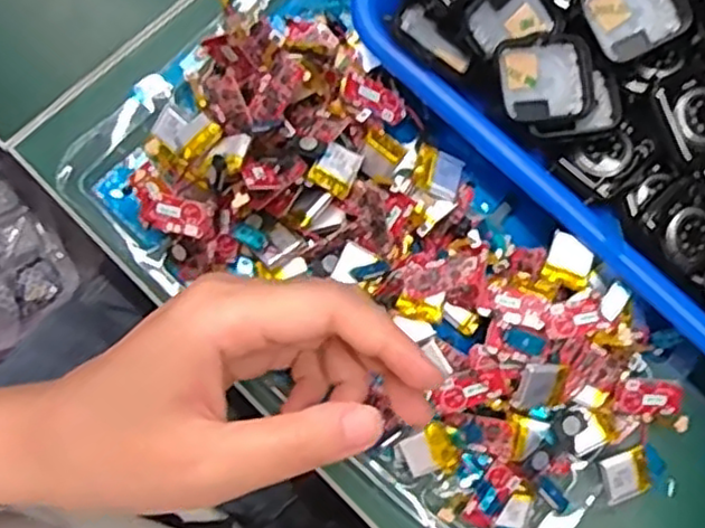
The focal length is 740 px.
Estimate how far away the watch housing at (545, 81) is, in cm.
30.9
